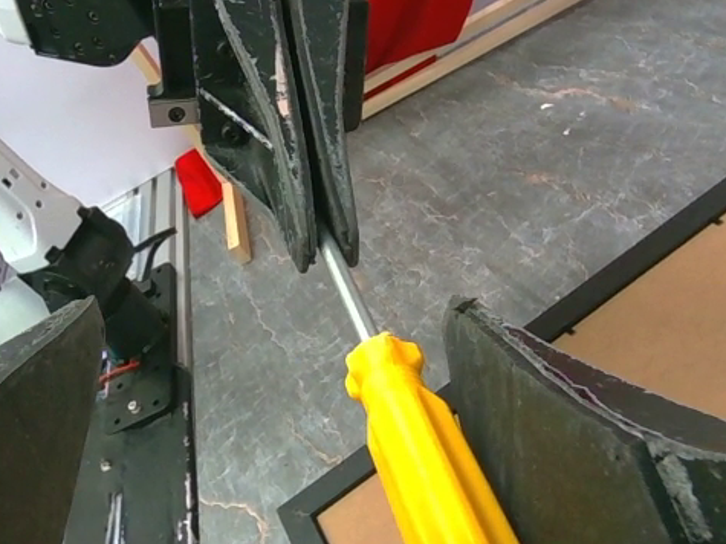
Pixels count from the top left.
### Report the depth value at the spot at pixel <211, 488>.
48.0 centimeters

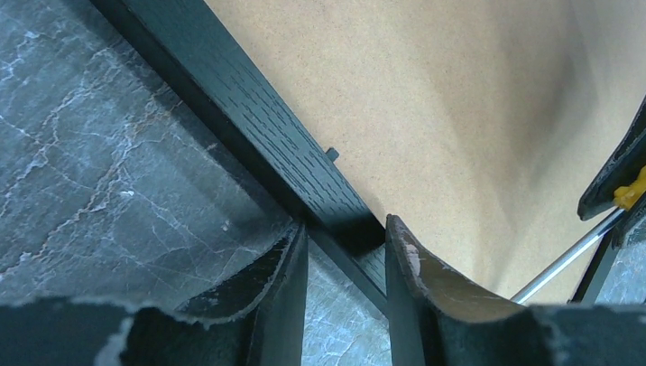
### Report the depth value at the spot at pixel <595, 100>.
23.3 centimeters

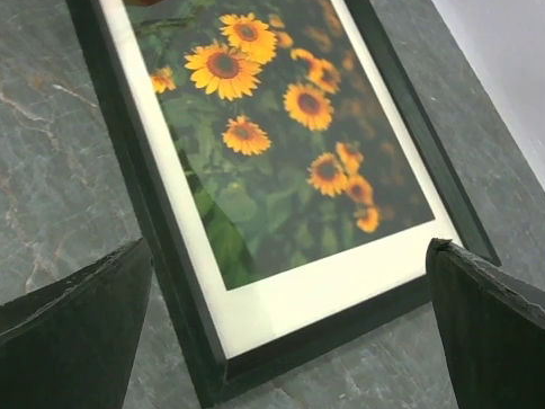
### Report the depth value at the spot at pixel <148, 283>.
14.9 centimeters

